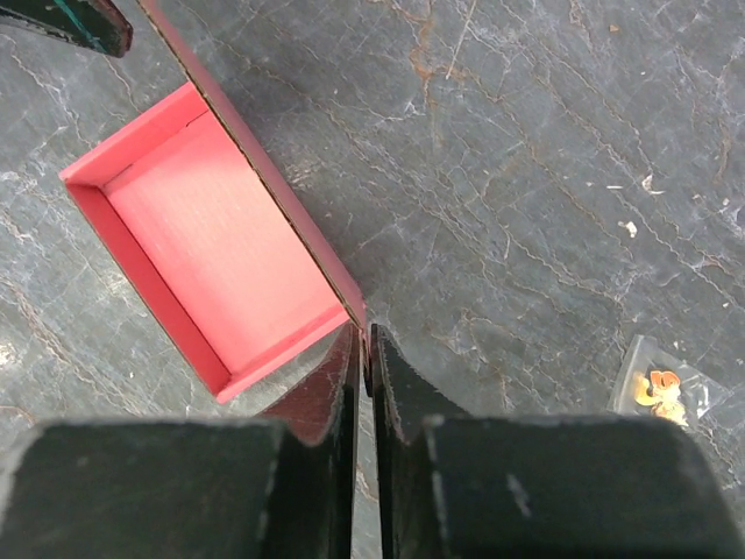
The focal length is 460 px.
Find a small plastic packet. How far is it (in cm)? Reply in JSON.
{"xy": [658, 384], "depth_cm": 22.3}
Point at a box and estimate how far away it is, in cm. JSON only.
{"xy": [200, 220], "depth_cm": 22.9}
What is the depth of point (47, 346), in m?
0.231
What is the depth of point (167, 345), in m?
0.231
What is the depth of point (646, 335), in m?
0.233
